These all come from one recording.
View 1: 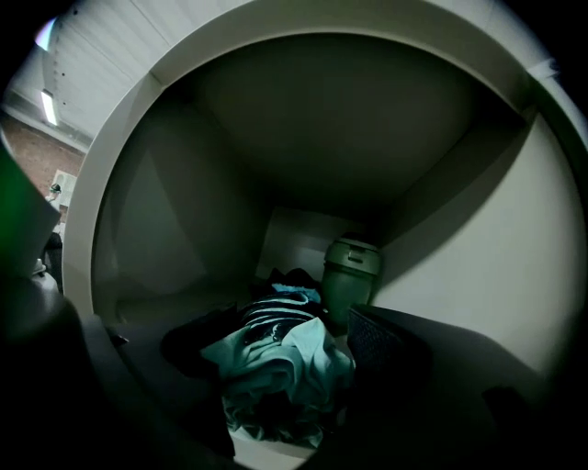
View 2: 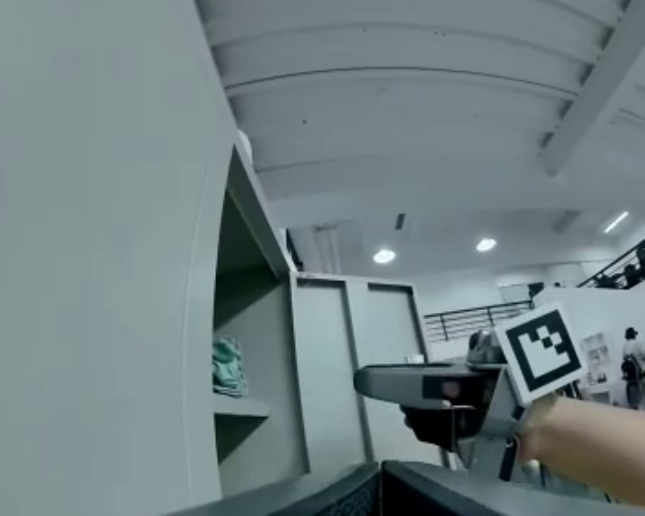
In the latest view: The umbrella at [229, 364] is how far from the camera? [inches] 10.9 inches, roughly.
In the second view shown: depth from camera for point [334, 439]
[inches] It's roughly 13.6 inches from the lens.
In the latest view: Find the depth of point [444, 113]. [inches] Approximately 52.6 inches.
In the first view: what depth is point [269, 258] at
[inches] The camera is 16.6 inches from point [269, 258].
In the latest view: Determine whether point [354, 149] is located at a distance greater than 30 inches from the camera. Yes.
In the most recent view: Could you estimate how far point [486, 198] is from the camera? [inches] It's roughly 60.0 inches from the lens.
